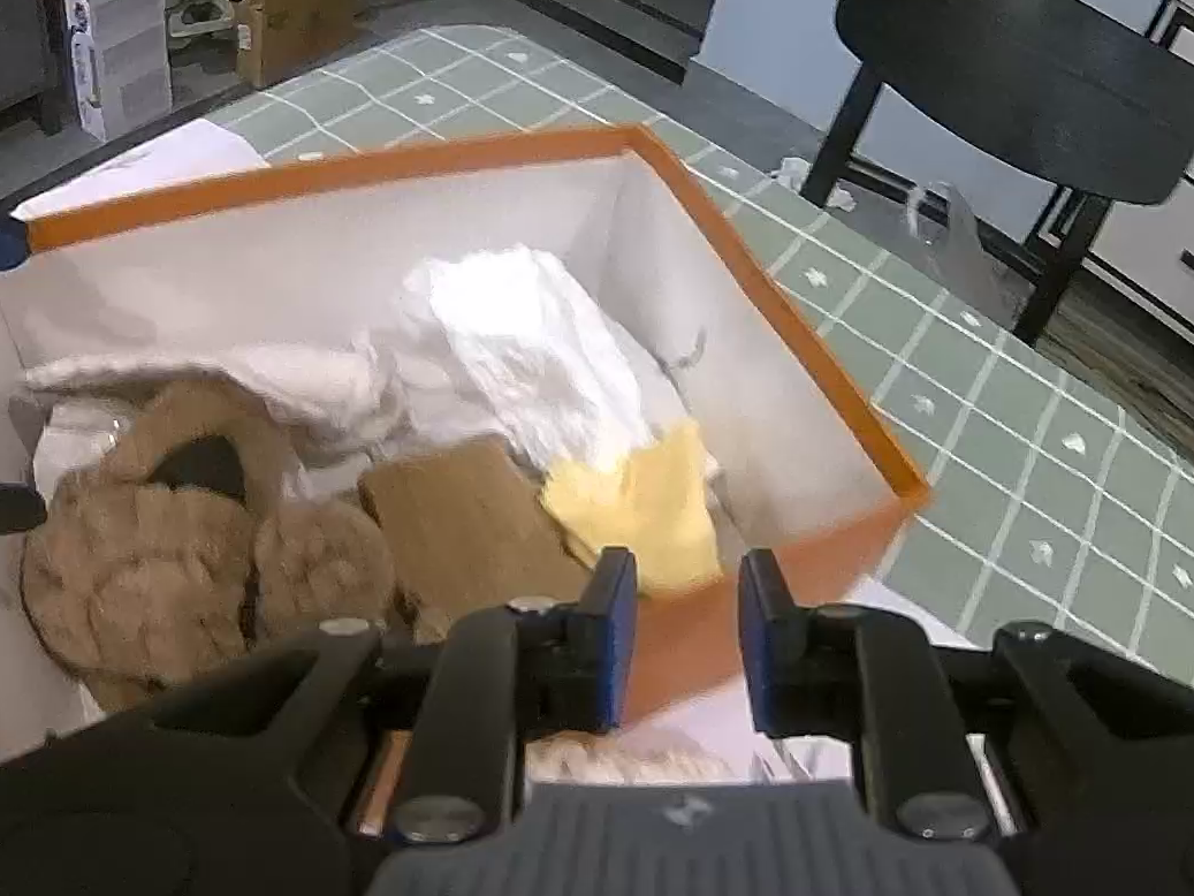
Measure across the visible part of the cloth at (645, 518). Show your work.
Physical size ≈ 5.4 cm
Edge pixels: (571, 543), (706, 498)
Apparent size = sqrt((706 - 571)^2 + (543 - 498)^2) = 142 px
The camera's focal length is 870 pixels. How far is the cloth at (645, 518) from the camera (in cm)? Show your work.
Distance from the camera = focal length * physical size / apparent size = 870 * 5.4 / 142 = 33.1 cm
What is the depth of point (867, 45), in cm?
85.2
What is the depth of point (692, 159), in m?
0.57
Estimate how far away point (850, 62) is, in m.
1.85
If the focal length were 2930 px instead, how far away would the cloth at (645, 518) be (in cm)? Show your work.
Distance from the camera = focal length * physical size / apparent size = 2930 * 5.4 / 142 = 111.4 cm
